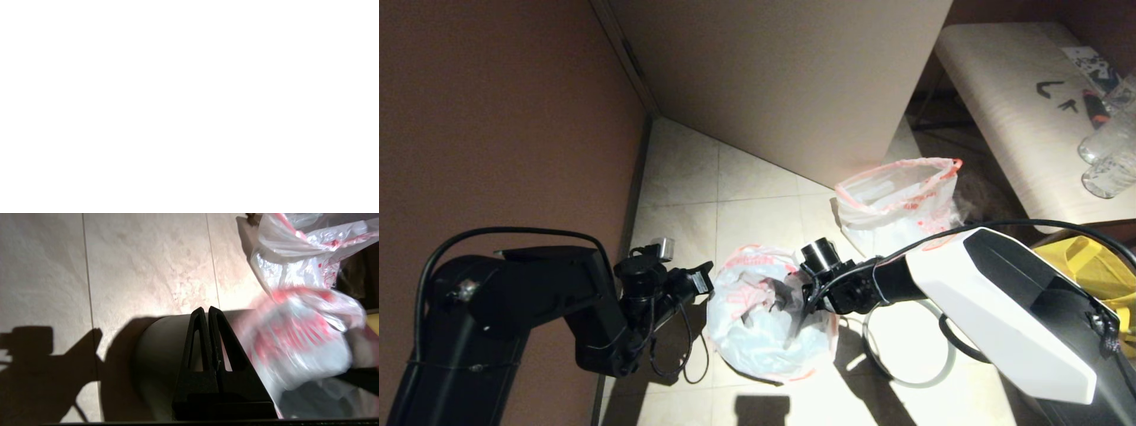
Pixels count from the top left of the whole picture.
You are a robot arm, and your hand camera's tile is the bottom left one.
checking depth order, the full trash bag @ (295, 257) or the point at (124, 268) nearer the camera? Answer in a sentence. Between the full trash bag @ (295, 257) and the point at (124, 268), the one closer to the camera is the point at (124, 268).
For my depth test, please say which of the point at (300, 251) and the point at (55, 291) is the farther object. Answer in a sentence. Ranking the point at (300, 251) and the point at (55, 291) by depth, the farther comes out as the point at (300, 251).
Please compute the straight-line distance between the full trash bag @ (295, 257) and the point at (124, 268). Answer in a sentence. The segment joining the full trash bag @ (295, 257) and the point at (124, 268) has a length of 45.3 centimetres.
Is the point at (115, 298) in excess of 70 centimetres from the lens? No
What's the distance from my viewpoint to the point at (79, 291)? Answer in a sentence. The point at (79, 291) lies at roughly 35.6 centimetres from the camera.
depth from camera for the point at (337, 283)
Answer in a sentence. The distance from the camera to the point at (337, 283) comes out to 67.9 centimetres.
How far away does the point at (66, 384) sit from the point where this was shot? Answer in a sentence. From the viewpoint of this photo, the point at (66, 384) is 32.9 centimetres away.
